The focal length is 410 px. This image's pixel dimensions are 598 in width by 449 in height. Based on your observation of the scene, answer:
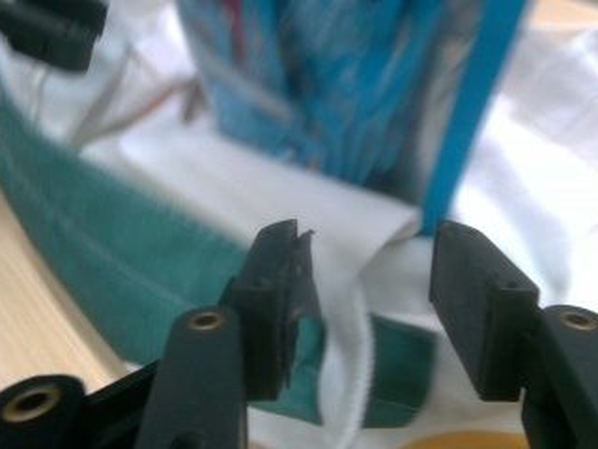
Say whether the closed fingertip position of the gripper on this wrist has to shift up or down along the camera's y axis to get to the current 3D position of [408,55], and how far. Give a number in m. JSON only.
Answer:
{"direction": "up", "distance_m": 0.057}

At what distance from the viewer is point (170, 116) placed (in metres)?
0.240

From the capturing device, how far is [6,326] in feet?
0.625

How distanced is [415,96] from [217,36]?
68mm

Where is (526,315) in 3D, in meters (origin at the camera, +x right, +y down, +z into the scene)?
(0.039, 0.016, 0.067)

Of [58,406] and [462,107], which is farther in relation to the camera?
[462,107]

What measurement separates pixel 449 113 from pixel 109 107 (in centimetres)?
20.0

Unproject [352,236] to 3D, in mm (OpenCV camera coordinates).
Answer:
(17, 4, 129)

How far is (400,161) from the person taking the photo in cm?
14.4

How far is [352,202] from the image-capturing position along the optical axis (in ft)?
0.466

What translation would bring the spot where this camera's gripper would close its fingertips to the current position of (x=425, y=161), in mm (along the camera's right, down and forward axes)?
(27, -31, 28)

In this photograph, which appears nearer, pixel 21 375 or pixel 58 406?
pixel 58 406

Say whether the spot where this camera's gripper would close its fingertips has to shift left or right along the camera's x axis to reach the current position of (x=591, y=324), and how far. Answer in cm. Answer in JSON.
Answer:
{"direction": "right", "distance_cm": 3.1}

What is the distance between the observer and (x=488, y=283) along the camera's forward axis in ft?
0.228

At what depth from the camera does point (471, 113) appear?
0.391 ft

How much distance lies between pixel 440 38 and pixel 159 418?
4.29 inches

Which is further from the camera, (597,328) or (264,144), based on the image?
(264,144)

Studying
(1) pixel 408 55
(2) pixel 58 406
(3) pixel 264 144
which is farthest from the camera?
(3) pixel 264 144

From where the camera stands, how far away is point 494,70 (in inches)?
4.26

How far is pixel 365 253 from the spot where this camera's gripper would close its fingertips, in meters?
0.015

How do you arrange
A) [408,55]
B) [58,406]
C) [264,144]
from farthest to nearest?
1. [264,144]
2. [408,55]
3. [58,406]

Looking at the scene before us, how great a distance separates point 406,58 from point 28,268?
0.658 feet

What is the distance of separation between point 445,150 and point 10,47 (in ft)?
0.672

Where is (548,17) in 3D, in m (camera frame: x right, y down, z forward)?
(0.199, -0.165, 0.309)

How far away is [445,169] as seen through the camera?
0.136 meters

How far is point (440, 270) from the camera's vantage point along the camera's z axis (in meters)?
0.094

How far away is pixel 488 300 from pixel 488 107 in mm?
71
